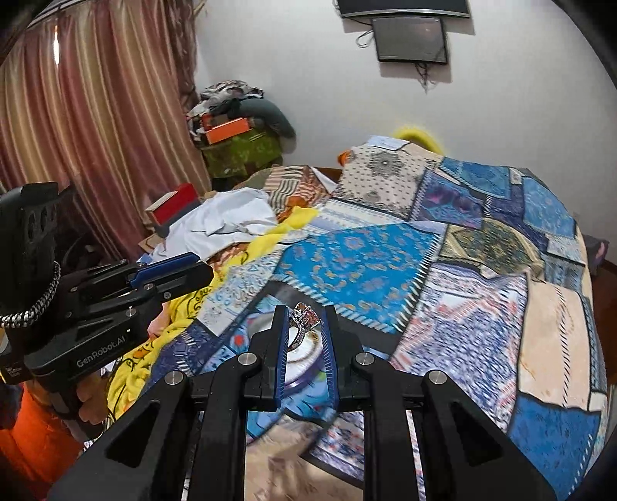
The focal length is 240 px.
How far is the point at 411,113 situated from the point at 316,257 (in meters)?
1.277

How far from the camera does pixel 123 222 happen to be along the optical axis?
4.412 feet

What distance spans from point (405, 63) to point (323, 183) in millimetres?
903

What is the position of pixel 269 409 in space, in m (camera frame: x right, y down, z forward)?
(-0.010, 0.051, 0.066)

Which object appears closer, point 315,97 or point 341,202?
point 341,202

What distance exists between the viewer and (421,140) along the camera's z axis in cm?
118.0

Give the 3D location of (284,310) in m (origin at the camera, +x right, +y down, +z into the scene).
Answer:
(-0.008, 0.027, 0.114)

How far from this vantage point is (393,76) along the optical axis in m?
1.007

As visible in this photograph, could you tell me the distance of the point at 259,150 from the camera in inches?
61.72

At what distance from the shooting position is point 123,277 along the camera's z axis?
146mm

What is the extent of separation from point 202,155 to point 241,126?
48.2 cm

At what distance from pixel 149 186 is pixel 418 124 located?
1893 millimetres

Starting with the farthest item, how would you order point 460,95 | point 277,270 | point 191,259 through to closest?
point 460,95 > point 277,270 > point 191,259

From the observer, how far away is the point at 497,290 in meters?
0.229

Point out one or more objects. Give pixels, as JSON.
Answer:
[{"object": "large orange stone", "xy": [305, 320]}]

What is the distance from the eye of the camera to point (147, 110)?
126.0 centimetres

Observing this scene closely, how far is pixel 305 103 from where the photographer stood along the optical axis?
1.433 metres

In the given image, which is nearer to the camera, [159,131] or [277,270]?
[277,270]
